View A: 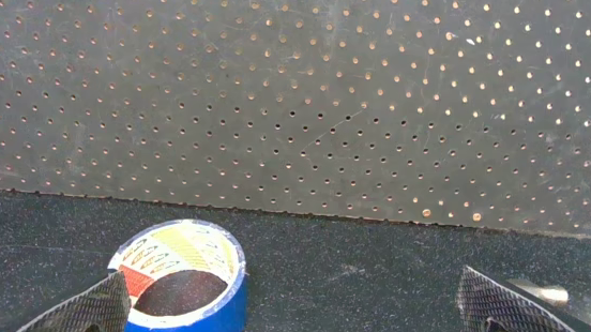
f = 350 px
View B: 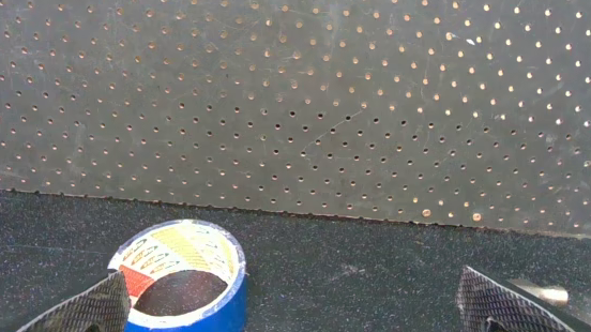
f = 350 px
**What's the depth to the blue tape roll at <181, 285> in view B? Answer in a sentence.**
I'd say 27.6 centimetres.

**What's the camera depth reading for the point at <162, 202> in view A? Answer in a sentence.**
It's 36.0 centimetres away.

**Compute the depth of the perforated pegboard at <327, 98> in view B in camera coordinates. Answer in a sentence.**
The camera is 31.5 centimetres from the perforated pegboard at <327, 98> in view B.

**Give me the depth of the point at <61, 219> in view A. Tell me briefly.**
Depth: 33.0 centimetres.

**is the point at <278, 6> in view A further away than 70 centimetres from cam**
no

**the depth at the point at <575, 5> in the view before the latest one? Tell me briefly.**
Approximately 28.2 centimetres.

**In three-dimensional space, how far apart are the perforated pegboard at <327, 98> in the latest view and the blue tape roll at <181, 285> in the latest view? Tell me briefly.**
Close to 19.9 centimetres.

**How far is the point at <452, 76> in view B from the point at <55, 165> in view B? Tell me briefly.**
About 38.7 centimetres.

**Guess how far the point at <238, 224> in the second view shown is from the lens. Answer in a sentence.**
I'd say 34.1 centimetres.

